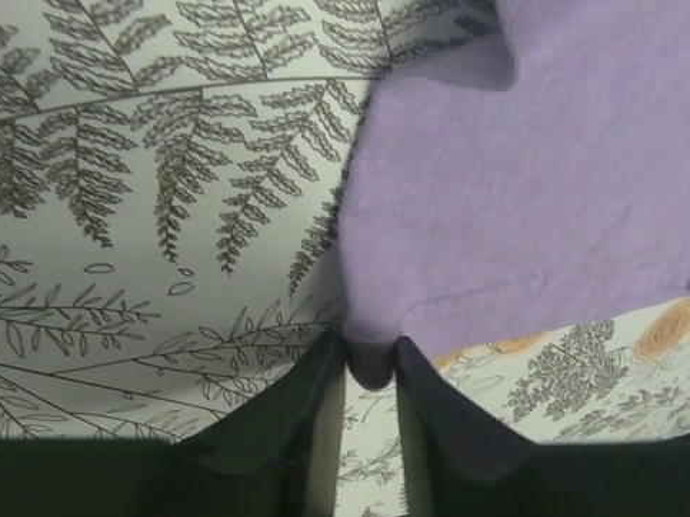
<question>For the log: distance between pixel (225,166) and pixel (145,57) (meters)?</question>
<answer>around 0.024 m</answer>
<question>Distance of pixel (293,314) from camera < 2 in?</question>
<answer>nope</answer>
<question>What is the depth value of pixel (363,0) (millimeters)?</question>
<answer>around 97 mm</answer>
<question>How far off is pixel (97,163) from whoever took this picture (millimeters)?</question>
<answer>around 95 mm</answer>
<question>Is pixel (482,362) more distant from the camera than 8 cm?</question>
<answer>yep</answer>
